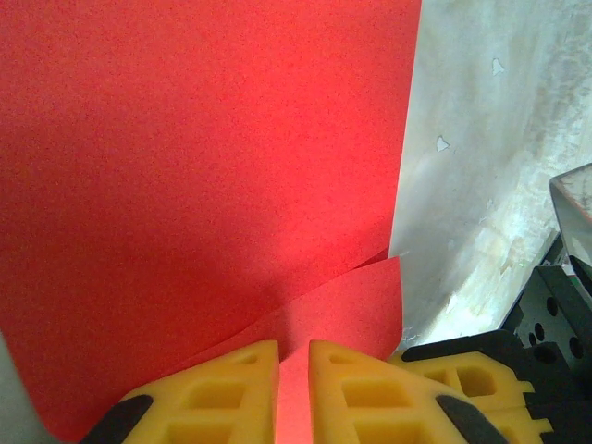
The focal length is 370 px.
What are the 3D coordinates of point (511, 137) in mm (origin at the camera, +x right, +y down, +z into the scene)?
(118, -47, 192)

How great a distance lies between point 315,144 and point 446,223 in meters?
0.095

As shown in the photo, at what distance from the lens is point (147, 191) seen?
6.1cm

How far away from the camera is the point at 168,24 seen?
5.5 centimetres

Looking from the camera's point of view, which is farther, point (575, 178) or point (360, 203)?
point (360, 203)

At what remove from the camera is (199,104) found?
2.49 inches

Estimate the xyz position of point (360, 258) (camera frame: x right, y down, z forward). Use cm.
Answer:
(2.2, 1.0, 11.3)

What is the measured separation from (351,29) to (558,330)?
118 mm

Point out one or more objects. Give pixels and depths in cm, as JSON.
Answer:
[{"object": "red paper", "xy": [203, 166], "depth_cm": 6.7}]

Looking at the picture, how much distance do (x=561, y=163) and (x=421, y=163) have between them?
10.61 inches

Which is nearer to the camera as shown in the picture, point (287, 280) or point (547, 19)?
point (287, 280)

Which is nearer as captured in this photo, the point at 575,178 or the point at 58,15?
the point at 58,15

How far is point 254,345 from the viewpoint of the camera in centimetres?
8.6

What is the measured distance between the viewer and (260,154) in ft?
0.249

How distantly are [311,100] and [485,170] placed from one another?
0.428ft

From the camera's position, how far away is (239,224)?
77 millimetres

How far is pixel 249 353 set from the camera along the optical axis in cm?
8.2

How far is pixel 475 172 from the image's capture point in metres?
0.168
